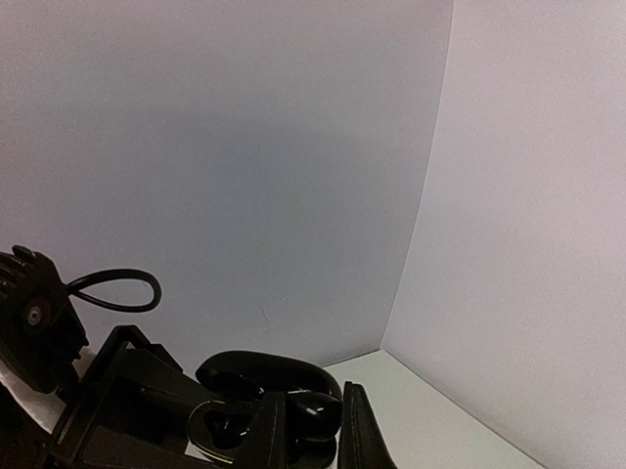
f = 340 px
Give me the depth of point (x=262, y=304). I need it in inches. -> 22.9 inches or so.
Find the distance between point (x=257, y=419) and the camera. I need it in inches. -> Roughly 2.9 inches from the viewpoint.
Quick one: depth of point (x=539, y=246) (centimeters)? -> It's 50.1 centimeters away.
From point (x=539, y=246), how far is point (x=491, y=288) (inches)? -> I get 5.1 inches.
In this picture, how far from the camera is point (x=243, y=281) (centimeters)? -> Estimated at 54.5 centimeters.
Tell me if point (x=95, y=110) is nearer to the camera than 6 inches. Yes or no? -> No.
